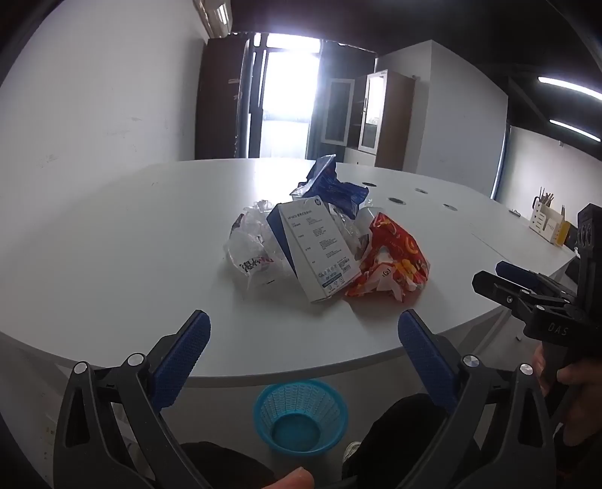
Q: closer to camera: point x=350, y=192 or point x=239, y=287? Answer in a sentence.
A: It's point x=239, y=287.
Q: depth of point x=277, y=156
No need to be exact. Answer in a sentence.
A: I'd say 348 cm.
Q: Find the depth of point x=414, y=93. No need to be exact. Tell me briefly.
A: 202 cm.
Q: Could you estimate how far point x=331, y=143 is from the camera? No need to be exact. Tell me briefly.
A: Maybe 317 cm.
